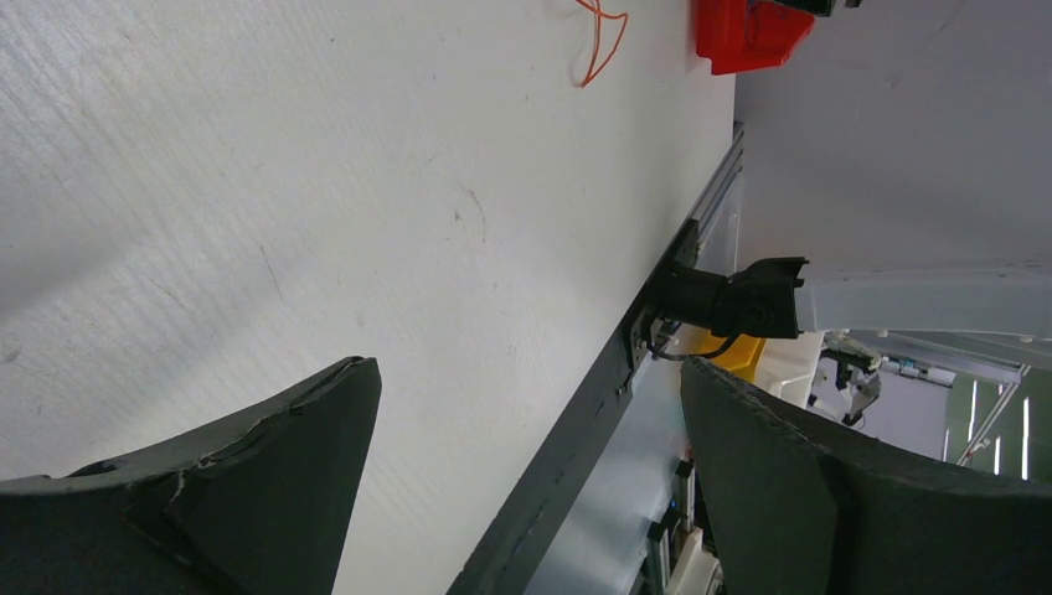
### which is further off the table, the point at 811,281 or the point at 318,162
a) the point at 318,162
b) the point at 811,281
b) the point at 811,281

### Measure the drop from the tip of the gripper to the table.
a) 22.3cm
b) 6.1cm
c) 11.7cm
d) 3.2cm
c) 11.7cm

